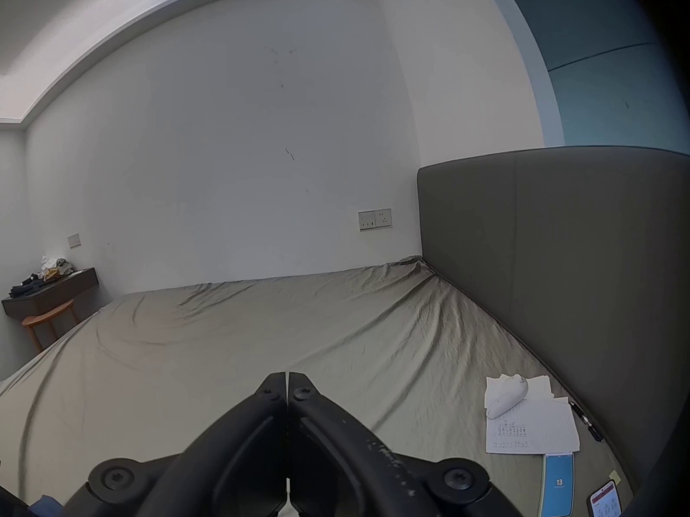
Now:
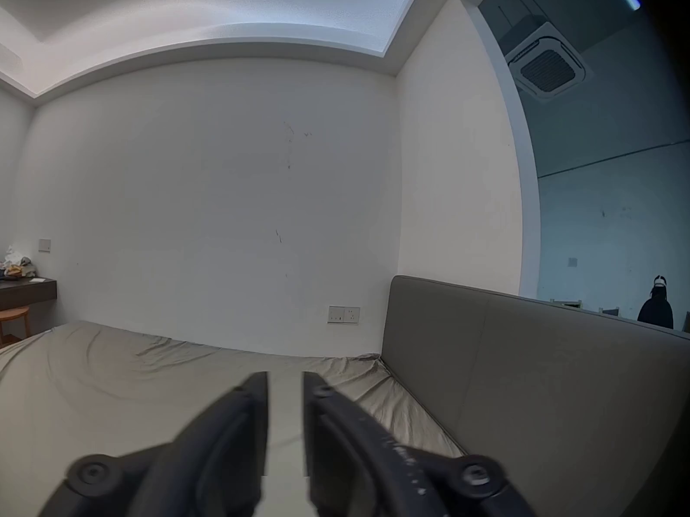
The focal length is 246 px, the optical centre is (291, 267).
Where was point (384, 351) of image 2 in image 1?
[425, 251]
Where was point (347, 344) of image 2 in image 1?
[385, 249]
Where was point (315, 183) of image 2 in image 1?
[313, 94]
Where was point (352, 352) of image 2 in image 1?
[392, 258]
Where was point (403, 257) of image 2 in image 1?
[422, 148]
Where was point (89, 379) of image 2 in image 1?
[135, 337]
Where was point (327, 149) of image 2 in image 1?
[315, 60]
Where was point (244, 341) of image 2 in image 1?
[281, 267]
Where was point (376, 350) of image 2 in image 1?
[417, 251]
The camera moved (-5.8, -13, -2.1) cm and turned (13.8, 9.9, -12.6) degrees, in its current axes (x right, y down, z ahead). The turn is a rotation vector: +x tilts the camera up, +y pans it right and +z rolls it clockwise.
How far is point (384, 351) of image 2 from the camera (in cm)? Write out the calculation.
In image 1: (425, 251)
Lens distortion: too large to triangulate
Estimated depth ≈ 124.8 cm
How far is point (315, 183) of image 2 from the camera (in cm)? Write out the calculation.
In image 1: (313, 94)
Lens distortion: too large to triangulate
Estimated depth ≈ 129.3 cm
